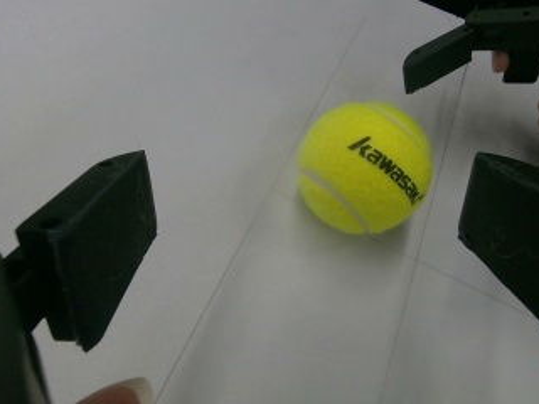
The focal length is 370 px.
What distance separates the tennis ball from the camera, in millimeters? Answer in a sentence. Measured from the camera, the tennis ball is 158 millimetres away.
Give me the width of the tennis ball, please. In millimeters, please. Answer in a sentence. The true width of the tennis ball is 60 millimetres.
